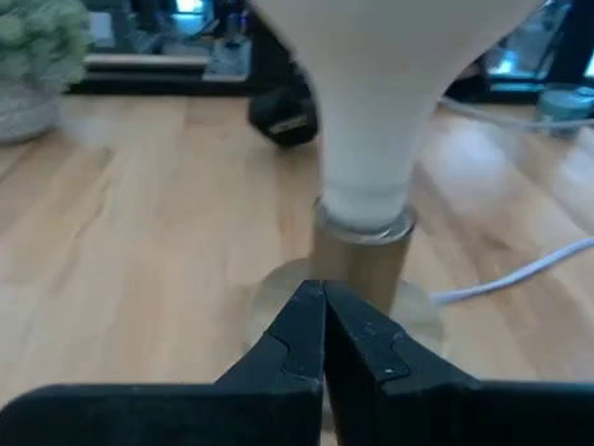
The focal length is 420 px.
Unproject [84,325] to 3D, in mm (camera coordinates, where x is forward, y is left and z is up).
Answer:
(211, 109, -53)

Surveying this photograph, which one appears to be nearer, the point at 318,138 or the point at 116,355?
the point at 116,355

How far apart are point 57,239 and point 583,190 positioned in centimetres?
41.2

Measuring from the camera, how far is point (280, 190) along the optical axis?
0.33m

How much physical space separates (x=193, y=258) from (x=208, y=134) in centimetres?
18.8

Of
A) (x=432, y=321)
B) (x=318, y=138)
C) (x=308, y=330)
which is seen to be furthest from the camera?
(x=318, y=138)

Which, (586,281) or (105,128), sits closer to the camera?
(586,281)

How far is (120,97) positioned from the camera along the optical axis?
1.581 feet

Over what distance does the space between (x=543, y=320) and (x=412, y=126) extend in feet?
0.54

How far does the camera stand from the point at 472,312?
9.23 inches

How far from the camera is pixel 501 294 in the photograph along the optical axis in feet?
0.81

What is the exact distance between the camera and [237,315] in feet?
0.73

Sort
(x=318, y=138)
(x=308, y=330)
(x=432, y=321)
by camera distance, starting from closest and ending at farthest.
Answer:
1. (x=308, y=330)
2. (x=432, y=321)
3. (x=318, y=138)

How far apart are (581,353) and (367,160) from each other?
17.1 centimetres

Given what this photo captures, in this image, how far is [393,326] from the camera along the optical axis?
7.6 centimetres

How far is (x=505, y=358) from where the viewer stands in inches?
8.25

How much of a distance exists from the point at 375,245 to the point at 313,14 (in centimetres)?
8.1

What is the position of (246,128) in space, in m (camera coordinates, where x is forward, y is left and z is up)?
(0.427, 0.052, 0.097)

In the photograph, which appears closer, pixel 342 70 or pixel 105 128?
pixel 342 70

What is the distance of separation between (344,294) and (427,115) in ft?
0.23

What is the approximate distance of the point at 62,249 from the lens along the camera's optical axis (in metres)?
0.26

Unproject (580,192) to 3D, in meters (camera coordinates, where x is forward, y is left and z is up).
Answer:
(0.353, -0.239, 0.026)

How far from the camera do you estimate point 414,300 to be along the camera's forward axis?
215mm
